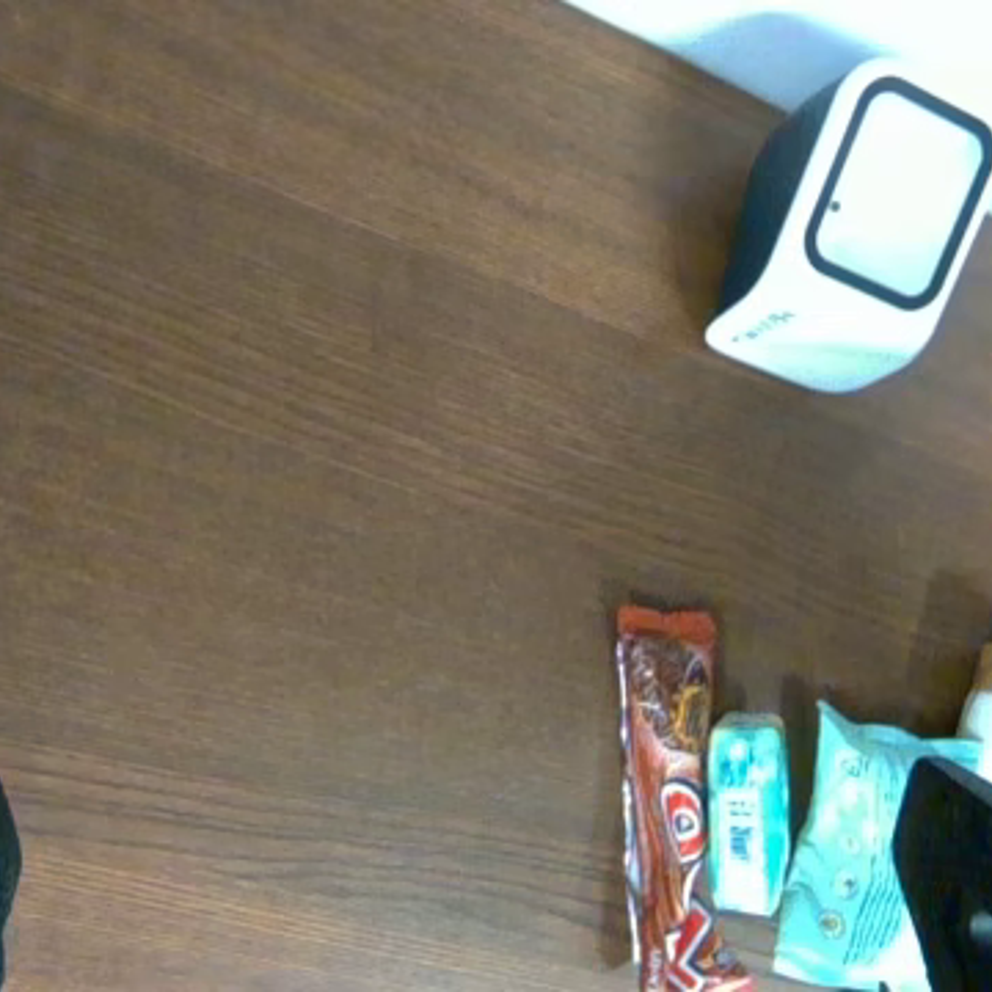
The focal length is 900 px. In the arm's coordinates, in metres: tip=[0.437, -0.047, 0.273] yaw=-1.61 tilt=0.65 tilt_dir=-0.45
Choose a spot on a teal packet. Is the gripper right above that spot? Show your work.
Teal packet: at (745, 767)
Where the gripper would land: (256, 664)
Error right in the picture ~ 0.205 m
Error up in the picture ~ -0.044 m
Picture right, in the arm's axes = (cos(yaw), sin(yaw)) = (cos(-1.61), sin(-1.61)) = (-0.039, -0.999)
Picture up, in the arm's axes = (-sin(yaw), cos(yaw)) = (0.999, -0.039)
Move = error right * picture right + error up * picture up = 0.205 * (-0.039, -0.999) + (-0.044) * (0.999, -0.039) = (-0.052, -0.203) m
New position = tip + move = (0.437, -0.047) + (-0.052, -0.203) = (0.385, -0.250) m
Distance to move = sqrt((-0.052)**2 + (-0.203)**2) = 0.210 m
Lined up (within 0.02 m)? 0.210 >= 0.02, so no
